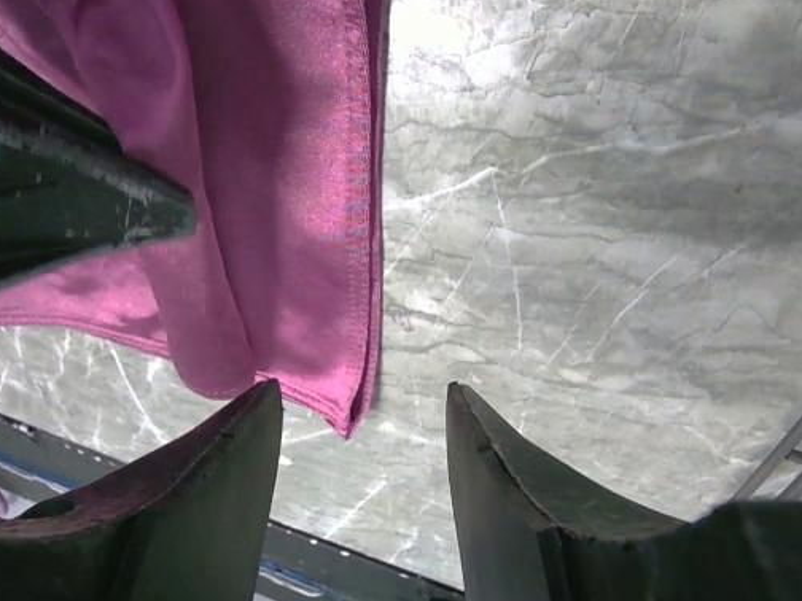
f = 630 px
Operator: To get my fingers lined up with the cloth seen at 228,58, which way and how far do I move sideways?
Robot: I'd say 4.1 cm to the left.
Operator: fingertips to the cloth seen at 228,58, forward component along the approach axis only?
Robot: About 9.4 cm along the axis.
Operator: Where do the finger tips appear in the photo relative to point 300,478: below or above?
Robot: The finger tips appear above point 300,478 in the photo.
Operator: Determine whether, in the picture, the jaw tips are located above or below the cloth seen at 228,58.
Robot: The jaw tips appear below the cloth seen at 228,58 in the picture.
